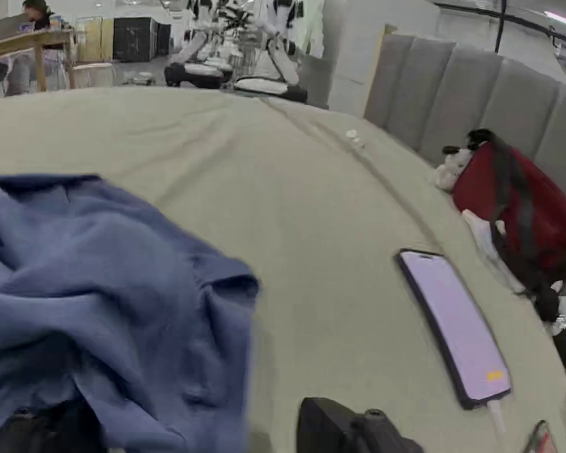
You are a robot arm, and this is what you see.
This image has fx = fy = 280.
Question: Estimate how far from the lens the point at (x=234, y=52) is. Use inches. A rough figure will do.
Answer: It's 134in away.

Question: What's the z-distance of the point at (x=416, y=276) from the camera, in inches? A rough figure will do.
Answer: 10in or so.

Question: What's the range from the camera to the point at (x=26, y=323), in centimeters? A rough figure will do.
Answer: Approximately 7cm.

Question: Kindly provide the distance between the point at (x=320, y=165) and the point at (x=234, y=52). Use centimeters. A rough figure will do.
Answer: 380cm or so.

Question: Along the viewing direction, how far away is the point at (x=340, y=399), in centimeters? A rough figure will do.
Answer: Close to 14cm.

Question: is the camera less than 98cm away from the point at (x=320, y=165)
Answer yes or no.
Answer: yes

